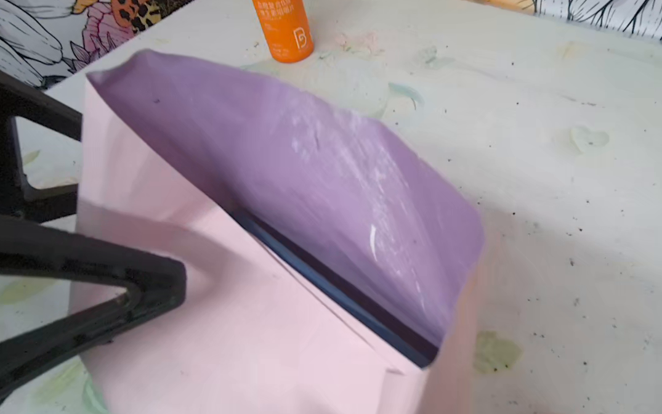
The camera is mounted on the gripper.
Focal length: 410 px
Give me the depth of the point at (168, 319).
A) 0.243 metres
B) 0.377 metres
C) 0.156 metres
C

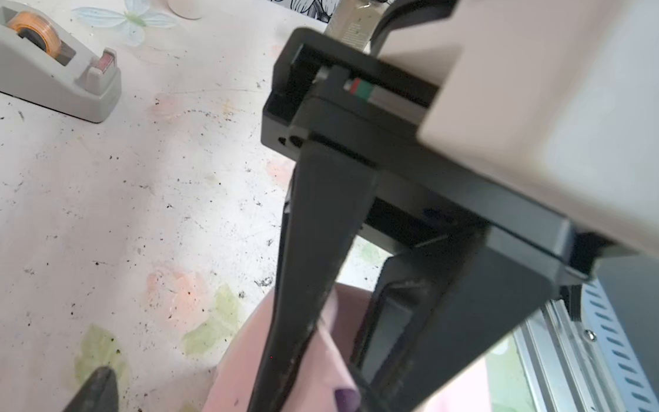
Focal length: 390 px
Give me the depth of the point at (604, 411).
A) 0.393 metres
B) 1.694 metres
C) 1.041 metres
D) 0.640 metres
A

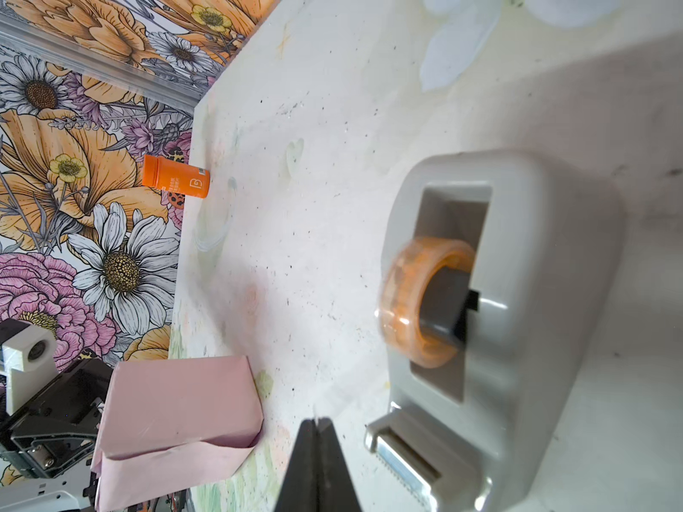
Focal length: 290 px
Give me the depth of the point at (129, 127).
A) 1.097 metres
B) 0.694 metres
B

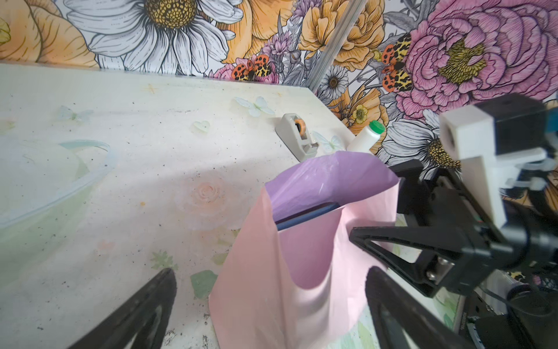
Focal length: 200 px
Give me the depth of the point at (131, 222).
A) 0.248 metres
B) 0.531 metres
A

